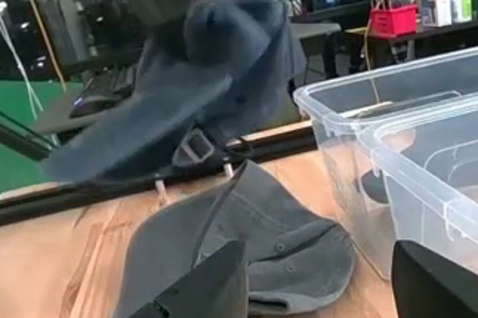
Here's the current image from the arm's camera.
To get the hat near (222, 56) sliding toward the grey cap near (298, 244), which side of it do I hit, right or left, camera view? Answer in JSON.
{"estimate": "left"}

When the wrist drifts right in the image from above the grey cap near (298, 244), is it going toward or away from the hat? Answer in JSON.
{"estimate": "away from"}

In top-left-origin pixel coordinates, is the y of the grey cap near (298, 244) minus the y of the hat positive or negative? Answer in JSON.
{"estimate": "positive"}

Using a camera frame where z increases straight out from the lens, is the z value of the grey cap near (298, 244) larger than that of the hat? Answer in JSON.
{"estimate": "yes"}

A rangefinder aimed at the grey cap near (298, 244) accidentally measured the hat instead. Is the resulting reading for the grey cap near (298, 244) too high or too low? Answer in JSON.
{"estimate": "too low"}

